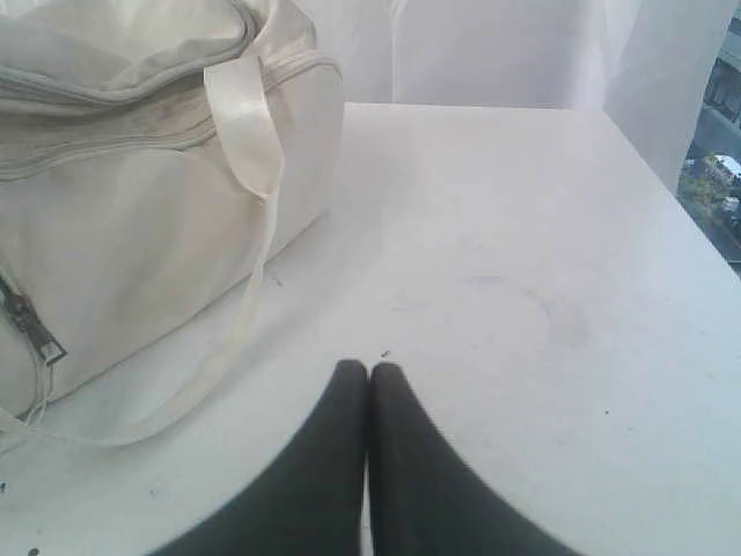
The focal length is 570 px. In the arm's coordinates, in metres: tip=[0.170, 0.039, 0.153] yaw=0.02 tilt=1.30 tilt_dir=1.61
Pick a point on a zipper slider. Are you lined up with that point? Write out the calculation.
Zipper slider: pixel (19, 309)
Spot straight below the gripper: below the image
Offset right in the image ≈ -0.162 m
Offset up in the image ≈ 0.121 m
Image right, in the arm's axes = (cos(yaw), sin(yaw)) = (cos(0.02), sin(0.02)) = (1.000, 0.020)
Image up, in the arm's axes = (-sin(yaw), cos(yaw)) = (-0.020, 1.000)
Move = offset right × image right + offset up × image up = -0.162 × (1.000, 0.020) + 0.121 × (-0.020, 1.000) = (-0.164, 0.118) m
Goal = tip + move = (0.170, 0.039) + (-0.164, 0.118) = (0.006, 0.157) m
Distance to move = √((-0.164)² + 0.118²) = 0.202 m
Lined up (within 0.02 m)? 0.202 ≥ 0.02, so no
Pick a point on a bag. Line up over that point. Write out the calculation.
Bag: pixel (158, 118)
Spot straight below the gripper: below the image
Offset right in the image ≈ -0.112 m
Offset up in the image ≈ 0.213 m
Image right, in the arm's axes = (cos(yaw), sin(yaw)) = (cos(0.02), sin(0.02)) = (1.000, 0.020)
Image up, in the arm's axes = (-sin(yaw), cos(yaw)) = (-0.020, 1.000)
Move = offset right × image right + offset up × image up = -0.112 × (1.000, 0.020) + 0.213 × (-0.020, 1.000) = (-0.116, 0.211) m
Goal = tip + move = (0.170, 0.039) + (-0.116, 0.211) = (0.054, 0.250) m
Distance to move = √((-0.116)² + 0.211²) = 0.241 m
Already lined up (within 0.02 m)? 0.241 ≥ 0.02, so no
